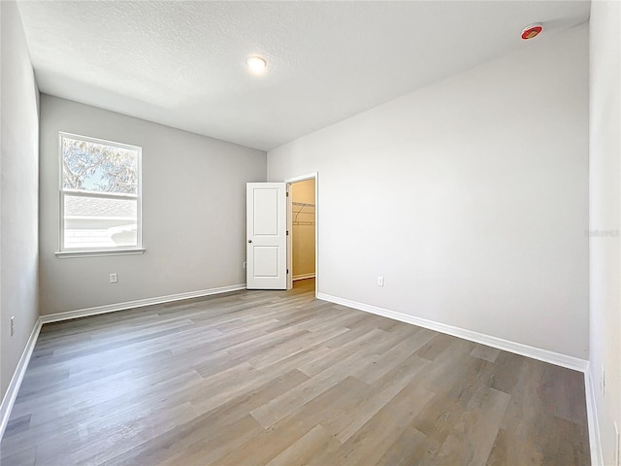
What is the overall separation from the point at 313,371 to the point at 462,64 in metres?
3.11

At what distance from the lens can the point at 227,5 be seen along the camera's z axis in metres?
1.88

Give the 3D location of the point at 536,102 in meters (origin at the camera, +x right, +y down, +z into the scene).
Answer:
(1.93, -1.12, 2.25)

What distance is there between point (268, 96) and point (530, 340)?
11.9 feet

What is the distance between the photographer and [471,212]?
2605 mm

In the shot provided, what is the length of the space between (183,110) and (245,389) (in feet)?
11.3

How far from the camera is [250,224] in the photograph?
4.92 m

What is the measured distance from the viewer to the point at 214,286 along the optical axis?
4586 mm

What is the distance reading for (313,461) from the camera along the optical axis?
48.9 inches

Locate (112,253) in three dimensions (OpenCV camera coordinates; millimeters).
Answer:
(-2692, 283, 3562)

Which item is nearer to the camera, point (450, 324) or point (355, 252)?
point (450, 324)

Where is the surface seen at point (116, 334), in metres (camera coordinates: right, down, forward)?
(-2.04, 1.07, 2.77)

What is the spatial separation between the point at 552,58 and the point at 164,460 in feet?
12.5

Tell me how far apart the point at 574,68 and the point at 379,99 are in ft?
5.67

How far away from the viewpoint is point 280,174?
503cm

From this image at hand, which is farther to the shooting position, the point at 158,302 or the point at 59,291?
the point at 158,302

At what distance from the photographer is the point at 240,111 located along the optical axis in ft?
11.6

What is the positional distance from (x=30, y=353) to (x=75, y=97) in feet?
9.37

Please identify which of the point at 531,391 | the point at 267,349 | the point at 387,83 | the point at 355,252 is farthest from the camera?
the point at 355,252

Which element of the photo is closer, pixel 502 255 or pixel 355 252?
pixel 502 255

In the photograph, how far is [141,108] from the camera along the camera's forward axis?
11.3 feet

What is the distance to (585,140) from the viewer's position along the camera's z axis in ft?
6.65

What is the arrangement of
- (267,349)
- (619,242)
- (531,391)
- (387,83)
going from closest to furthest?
(619,242), (531,391), (267,349), (387,83)
